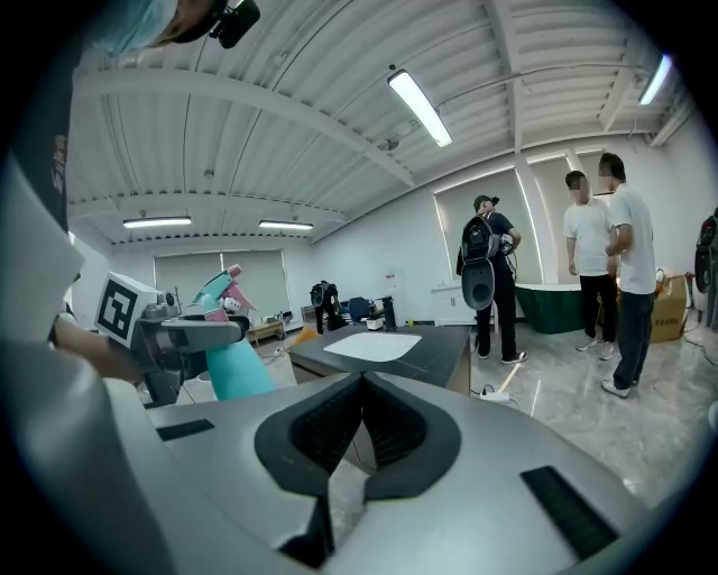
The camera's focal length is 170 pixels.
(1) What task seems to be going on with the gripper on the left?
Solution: It seems to be holding or handling a teal and pink spray bottle.
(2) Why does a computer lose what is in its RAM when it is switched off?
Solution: Ordinary RAM is volatile, so it needs constant power to keep its data.
(3) Between point 292,142 and point 377,207, how much farther out is the latter, in m?
Solution: 2.15 meters
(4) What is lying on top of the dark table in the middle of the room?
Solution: A flat white sheet or mat
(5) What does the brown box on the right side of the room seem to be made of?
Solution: Cardboard
(6) Compute the depth of the bottle at 232,362 in camera coordinates. Report lengths in m.
Solution: 0.16 meters
